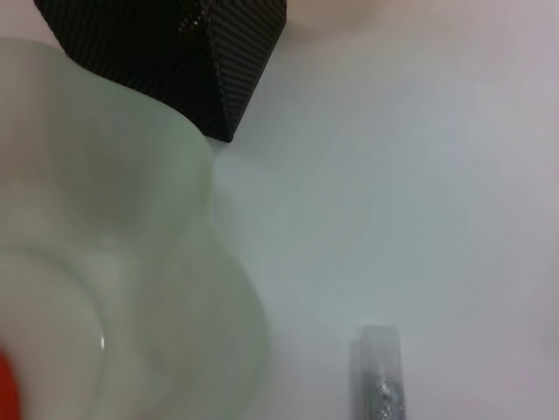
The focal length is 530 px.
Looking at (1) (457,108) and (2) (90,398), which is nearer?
(2) (90,398)

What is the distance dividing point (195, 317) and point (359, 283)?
2.73 inches

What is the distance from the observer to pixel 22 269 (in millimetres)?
220

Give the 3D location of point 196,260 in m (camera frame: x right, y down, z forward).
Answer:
(-0.027, 0.017, 0.185)

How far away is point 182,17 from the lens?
16.2cm

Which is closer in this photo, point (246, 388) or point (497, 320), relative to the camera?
point (246, 388)

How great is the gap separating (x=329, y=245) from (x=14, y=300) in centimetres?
13.0

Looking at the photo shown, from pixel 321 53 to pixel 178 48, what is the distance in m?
0.095

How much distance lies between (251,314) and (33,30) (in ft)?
0.615

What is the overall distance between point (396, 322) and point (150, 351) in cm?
9.6

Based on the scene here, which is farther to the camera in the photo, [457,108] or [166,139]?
[457,108]

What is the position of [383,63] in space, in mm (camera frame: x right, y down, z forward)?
(52, -70, 251)

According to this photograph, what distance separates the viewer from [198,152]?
18.3cm

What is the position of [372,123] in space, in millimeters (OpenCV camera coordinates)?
(44, -40, 241)

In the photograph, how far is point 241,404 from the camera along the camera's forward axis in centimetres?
16.0

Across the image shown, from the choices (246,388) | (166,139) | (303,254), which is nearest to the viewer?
(246,388)

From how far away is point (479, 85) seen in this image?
246mm

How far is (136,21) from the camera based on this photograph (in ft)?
0.568

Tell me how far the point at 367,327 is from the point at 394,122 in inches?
3.66

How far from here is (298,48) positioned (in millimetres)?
255

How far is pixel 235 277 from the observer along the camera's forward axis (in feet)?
0.573

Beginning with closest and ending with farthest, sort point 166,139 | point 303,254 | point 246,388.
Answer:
point 246,388
point 166,139
point 303,254

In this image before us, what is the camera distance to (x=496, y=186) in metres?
0.229
